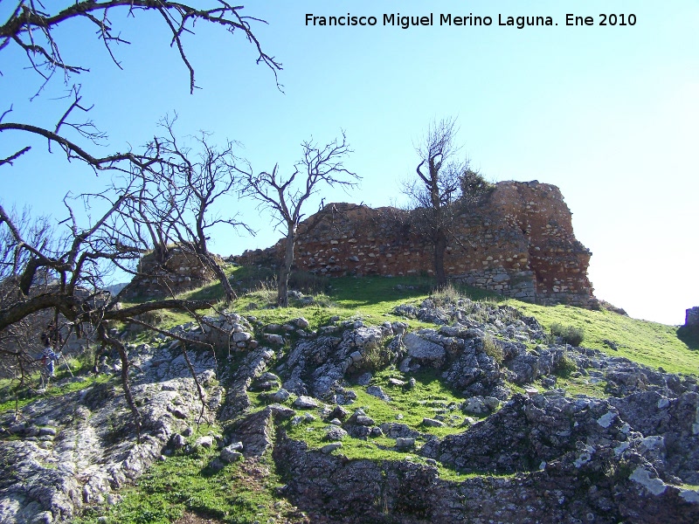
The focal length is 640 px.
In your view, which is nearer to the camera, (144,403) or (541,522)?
(541,522)

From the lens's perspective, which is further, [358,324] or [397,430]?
[358,324]

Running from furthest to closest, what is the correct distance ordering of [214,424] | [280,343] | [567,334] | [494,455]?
[567,334], [280,343], [214,424], [494,455]

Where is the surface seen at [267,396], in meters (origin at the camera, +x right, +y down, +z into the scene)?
(-1.30, 2.15, 10.24)

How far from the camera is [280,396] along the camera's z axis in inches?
398

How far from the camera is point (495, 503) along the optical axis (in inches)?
269

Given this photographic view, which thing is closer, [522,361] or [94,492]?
[94,492]

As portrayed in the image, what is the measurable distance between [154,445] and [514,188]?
1641cm

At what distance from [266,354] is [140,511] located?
4.35m

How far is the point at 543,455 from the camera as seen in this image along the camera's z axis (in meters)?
7.49

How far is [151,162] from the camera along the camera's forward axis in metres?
6.92

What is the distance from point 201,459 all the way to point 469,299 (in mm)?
9449

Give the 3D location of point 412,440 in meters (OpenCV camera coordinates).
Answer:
(0.82, 2.30, 8.27)

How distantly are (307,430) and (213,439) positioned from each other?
1.39 metres

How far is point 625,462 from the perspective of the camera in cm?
656

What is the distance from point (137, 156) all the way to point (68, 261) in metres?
1.33

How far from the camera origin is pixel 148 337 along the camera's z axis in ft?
43.1

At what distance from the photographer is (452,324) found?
532 inches

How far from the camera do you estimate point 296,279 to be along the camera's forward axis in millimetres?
20234

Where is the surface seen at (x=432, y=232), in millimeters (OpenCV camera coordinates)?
(2691, -954, 20938)

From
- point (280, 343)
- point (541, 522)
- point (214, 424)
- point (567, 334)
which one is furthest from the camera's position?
point (567, 334)

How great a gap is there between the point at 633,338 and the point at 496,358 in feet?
24.2

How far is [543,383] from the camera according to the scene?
11.0m
